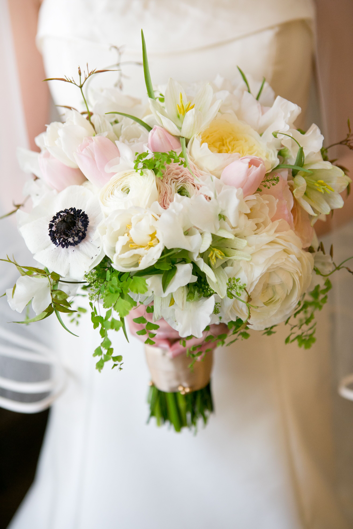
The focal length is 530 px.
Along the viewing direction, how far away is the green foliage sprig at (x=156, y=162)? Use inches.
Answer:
The estimated depth of the green foliage sprig at (x=156, y=162) from the camera is 16.1 in.
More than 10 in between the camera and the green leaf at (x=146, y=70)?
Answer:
yep
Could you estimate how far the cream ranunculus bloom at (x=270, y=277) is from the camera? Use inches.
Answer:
In this image, the depth of the cream ranunculus bloom at (x=270, y=277) is roughly 17.1 in.
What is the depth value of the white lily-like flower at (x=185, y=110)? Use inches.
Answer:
Relative to the camera, the white lily-like flower at (x=185, y=110) sits at a depth of 17.4 in.
